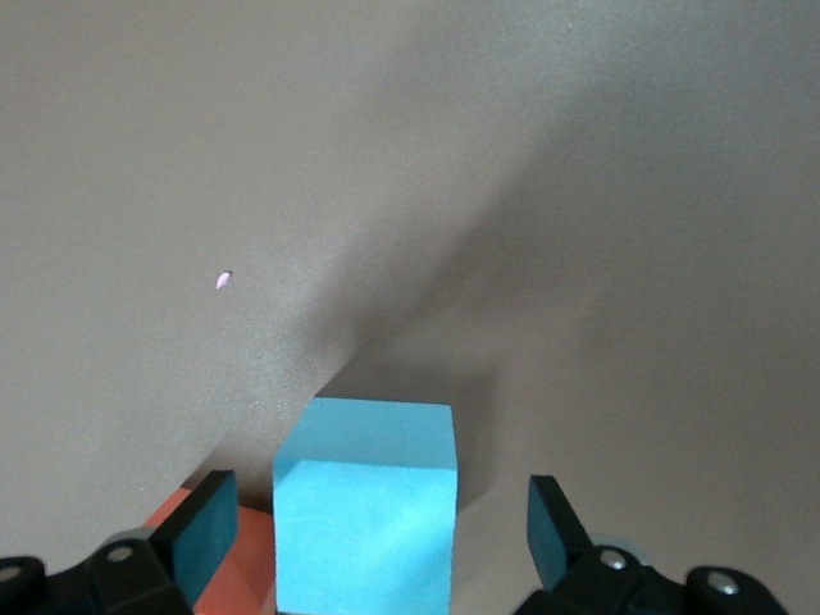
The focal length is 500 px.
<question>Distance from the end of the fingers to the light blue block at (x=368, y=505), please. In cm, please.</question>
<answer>0.5</answer>
